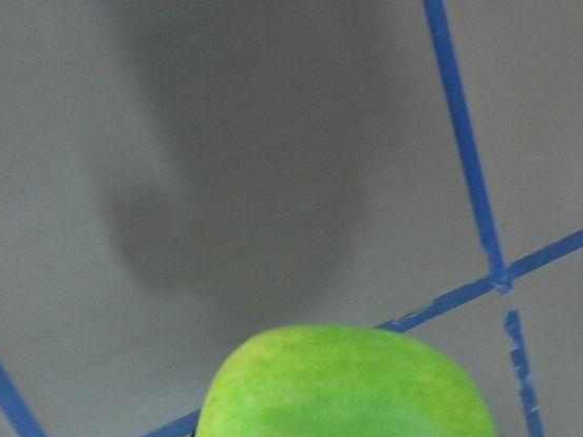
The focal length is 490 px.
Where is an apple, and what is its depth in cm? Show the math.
Pixel: (323, 416)
Edges: (200, 415), (490, 415)
Apparent size = 490 - 200 = 290 px
Actual size ≈ 8.8 cm
Distance = focal length × actual size / apparent size = 490 × 8.8 / 290 = 14.9 cm
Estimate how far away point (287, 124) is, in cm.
23.2
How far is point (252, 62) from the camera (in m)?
0.221
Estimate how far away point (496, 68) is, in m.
0.244
